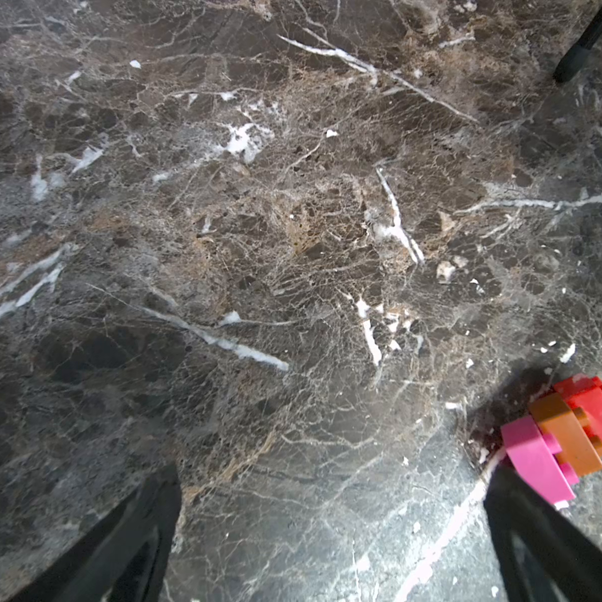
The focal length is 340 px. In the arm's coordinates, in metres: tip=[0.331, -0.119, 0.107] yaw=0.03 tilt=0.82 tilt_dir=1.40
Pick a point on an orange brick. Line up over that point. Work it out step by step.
Orange brick: at (567, 438)
Spot straight below the gripper: (290, 451)
Gap right in the image ≈ 0.149 m
Gap up in the image ≈ 0.005 m
Image right, in the arm's axes = (cos(yaw), sin(yaw)) = (cos(0.03), sin(0.03)) = (1.000, 0.030)
Image up, in the arm's axes = (-sin(yaw), cos(yaw)) = (-0.030, 1.000)
Move = gap right × image right + gap up × image up = 0.149 × (1.000, 0.030) + 0.005 × (-0.030, 1.000) = (0.149, 0.009) m
Target = tip + move = (0.331, -0.119) + (0.149, 0.009) = (0.480, -0.110) m
Distance to move = √(0.149² + 0.009²) = 0.149 m
Lined up before the move (within 0.02 m)? 0.149 ≥ 0.02, so no
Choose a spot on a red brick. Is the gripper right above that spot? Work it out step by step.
Red brick: at (592, 412)
Spot straight below the gripper: (290, 451)
Gap right in the image ≈ 0.170 m
Gap up in the image ≈ 0.017 m
Image right, in the arm's axes = (cos(yaw), sin(yaw)) = (cos(0.03), sin(0.03)) = (1.000, 0.030)
Image up, in the arm's axes = (-sin(yaw), cos(yaw)) = (-0.030, 1.000)
Move = gap right × image right + gap up × image up = 0.170 × (1.000, 0.030) + 0.017 × (-0.030, 1.000) = (0.169, 0.022) m
Target = tip + move = (0.331, -0.119) + (0.169, 0.022) = (0.500, -0.097) m
Distance to move = √(0.169² + 0.022²) = 0.170 m
Lined up (within 0.02 m)? 0.170 ≥ 0.02, so no
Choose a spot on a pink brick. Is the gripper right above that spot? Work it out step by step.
Pink brick: at (531, 459)
Spot straight below the gripper: (290, 451)
Gap right in the image ≈ 0.127 m
Gap up in the image ≈ -0.005 m
Image right, in the arm's axes = (cos(yaw), sin(yaw)) = (cos(0.03), sin(0.03)) = (1.000, 0.030)
Image up, in the arm's axes = (-sin(yaw), cos(yaw)) = (-0.030, 1.000)
Move = gap right × image right + gap up × image up = 0.127 × (1.000, 0.030) + (-0.005) × (-0.030, 1.000) = (0.127, -0.001) m
Target = tip + move = (0.331, -0.119) + (0.127, -0.001) = (0.458, -0.120) m
Distance to move = √(0.127² + (-0.001)²) = 0.127 m
Lined up (within 0.02 m)? 0.127 ≥ 0.02, so no
